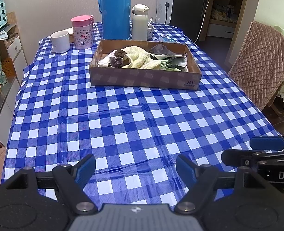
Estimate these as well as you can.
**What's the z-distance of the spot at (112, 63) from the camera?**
Roughly 52.0 cm.

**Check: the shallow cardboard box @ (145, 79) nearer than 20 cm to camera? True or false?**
False.

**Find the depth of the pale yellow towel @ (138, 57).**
Roughly 53.0 cm.

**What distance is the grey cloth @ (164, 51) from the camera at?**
Roughly 59.9 cm.

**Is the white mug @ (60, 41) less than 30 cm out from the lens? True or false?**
False.

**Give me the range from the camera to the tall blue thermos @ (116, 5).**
Roughly 58.6 cm.

